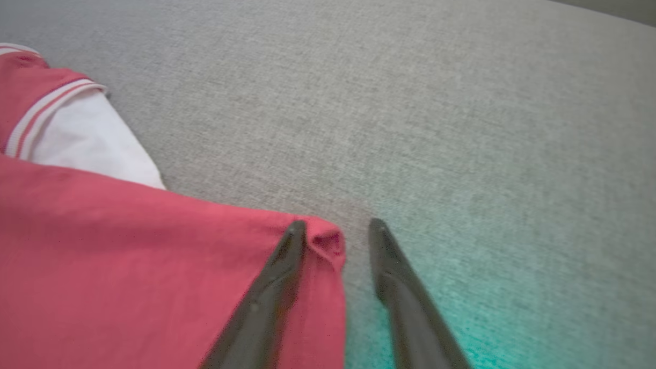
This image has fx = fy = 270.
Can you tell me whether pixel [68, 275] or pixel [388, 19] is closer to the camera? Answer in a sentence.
Weighing pixel [68, 275] against pixel [388, 19] for camera distance, the nearer is pixel [68, 275].

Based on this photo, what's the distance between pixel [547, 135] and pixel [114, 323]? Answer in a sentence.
A straight line from pixel [547, 135] to pixel [114, 323] would be 18.6 cm long.

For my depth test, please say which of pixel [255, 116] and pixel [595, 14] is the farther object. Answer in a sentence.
Comparing how far pixel [255, 116] and pixel [595, 14] are from the camera, the farther is pixel [595, 14].

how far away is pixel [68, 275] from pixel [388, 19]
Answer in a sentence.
Going straight from pixel [388, 19] to pixel [68, 275] covers 20.5 cm.

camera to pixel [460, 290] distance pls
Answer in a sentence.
Pixel [460, 290] appears at a camera distance of 8.6 cm.

